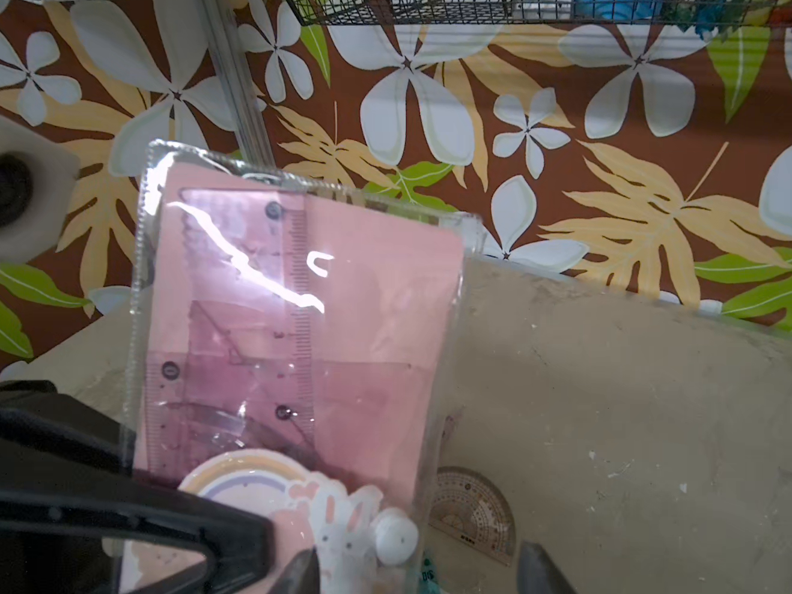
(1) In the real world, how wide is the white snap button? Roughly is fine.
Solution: 12 millimetres
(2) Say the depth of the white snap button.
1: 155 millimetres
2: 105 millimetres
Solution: 2
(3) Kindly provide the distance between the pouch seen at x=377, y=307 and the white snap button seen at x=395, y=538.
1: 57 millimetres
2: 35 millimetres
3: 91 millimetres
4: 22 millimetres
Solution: 1
